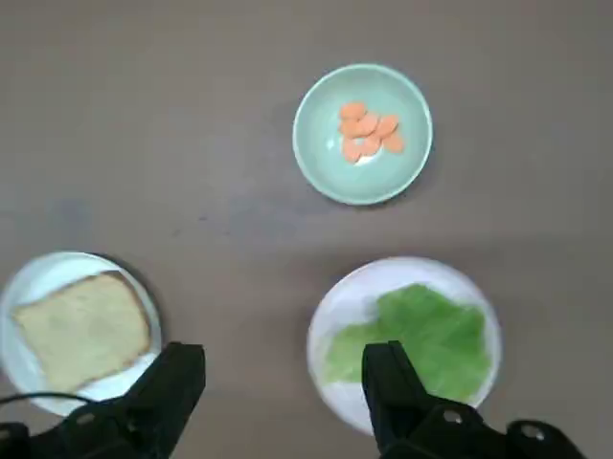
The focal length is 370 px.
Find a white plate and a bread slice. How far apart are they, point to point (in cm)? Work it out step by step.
White plate: at (348, 303), depth: about 37.6 cm
Bread slice: at (86, 332), depth: about 39.4 cm
Difference in the image plane: about 28.0 cm
Depth difference = 39.4 - 37.6 = 1.8 cm
Distance = sqrt(difference in the image plane^2 + depth difference^2) = sqrt(28.0^2 + 1.8^2) = 28.1 cm
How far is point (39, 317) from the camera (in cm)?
39.6
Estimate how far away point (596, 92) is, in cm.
35.0
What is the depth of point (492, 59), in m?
0.36
